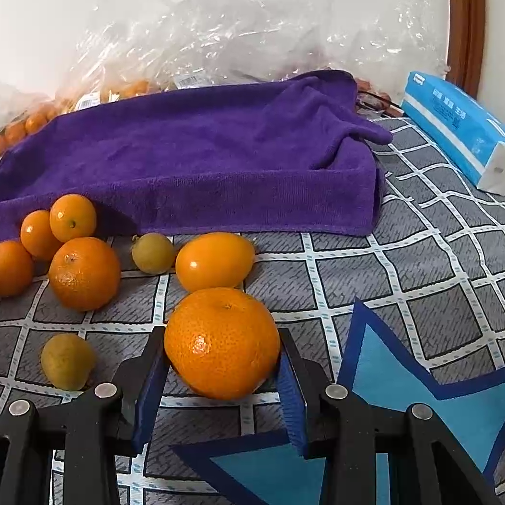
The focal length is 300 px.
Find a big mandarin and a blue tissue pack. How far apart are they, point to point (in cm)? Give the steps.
Big mandarin: at (222, 337), depth ≈ 9.1 cm
Blue tissue pack: at (430, 101), depth ≈ 21.8 cm
Difference across the image ≈ 29.1 cm
Depth difference = 21.8 − 9.1 = 12.7 cm
Total distance = √(difference across the image² + depth difference²) = √(29.1² + 12.7²) = 31.8 cm
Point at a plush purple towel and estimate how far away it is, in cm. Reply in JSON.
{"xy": [262, 155], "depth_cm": 23.2}
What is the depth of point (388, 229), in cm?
16.6
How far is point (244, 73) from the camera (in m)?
0.321
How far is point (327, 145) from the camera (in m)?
0.196
